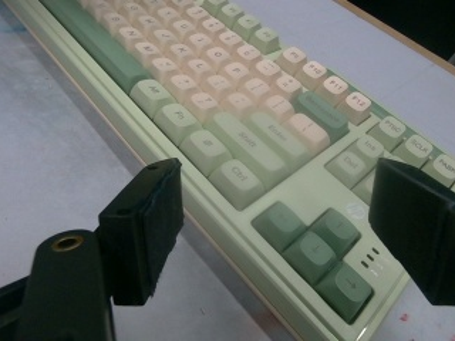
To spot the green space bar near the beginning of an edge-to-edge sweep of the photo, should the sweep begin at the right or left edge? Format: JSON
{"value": "left"}
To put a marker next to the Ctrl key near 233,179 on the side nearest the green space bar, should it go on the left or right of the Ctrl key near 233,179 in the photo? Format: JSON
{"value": "left"}
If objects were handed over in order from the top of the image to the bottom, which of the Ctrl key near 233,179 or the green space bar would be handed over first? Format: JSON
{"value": "the green space bar"}
